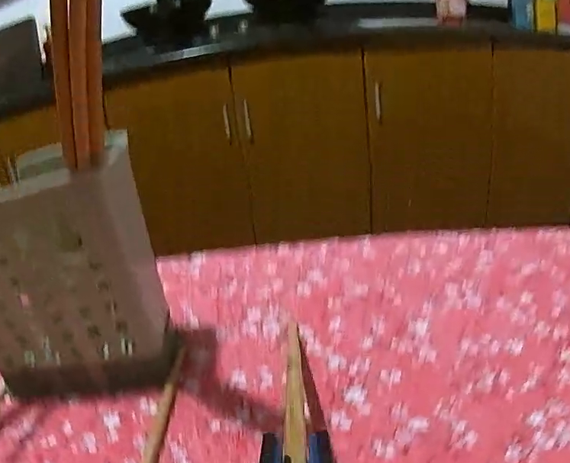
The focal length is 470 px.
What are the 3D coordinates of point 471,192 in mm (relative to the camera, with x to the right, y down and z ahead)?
(629, -152, 1518)

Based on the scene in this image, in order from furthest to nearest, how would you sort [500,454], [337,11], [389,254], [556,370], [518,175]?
1. [337,11]
2. [518,175]
3. [389,254]
4. [556,370]
5. [500,454]

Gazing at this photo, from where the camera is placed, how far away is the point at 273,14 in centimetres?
147.6

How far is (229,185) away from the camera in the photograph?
1.448 m

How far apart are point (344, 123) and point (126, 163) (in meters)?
1.205

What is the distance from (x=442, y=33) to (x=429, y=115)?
0.268 metres

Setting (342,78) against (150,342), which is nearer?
(150,342)

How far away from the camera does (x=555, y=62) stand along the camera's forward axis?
4.344 ft

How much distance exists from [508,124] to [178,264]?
1.358m

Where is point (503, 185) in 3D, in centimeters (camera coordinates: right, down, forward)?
(75.0, -18.6, 151.0)

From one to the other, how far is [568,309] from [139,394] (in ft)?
1.013

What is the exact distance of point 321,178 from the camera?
57.50 inches

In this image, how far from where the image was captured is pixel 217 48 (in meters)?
1.275

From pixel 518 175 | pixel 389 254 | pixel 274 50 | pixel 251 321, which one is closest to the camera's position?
pixel 251 321

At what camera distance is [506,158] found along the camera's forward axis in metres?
1.465

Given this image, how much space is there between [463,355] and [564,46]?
150.7 centimetres

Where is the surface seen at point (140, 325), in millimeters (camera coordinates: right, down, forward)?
(-84, 52, 260)

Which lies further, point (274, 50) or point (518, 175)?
point (518, 175)

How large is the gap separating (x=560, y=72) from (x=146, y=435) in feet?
5.355

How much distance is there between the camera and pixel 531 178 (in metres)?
1.502

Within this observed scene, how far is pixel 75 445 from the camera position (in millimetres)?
237

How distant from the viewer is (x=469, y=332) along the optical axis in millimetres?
292
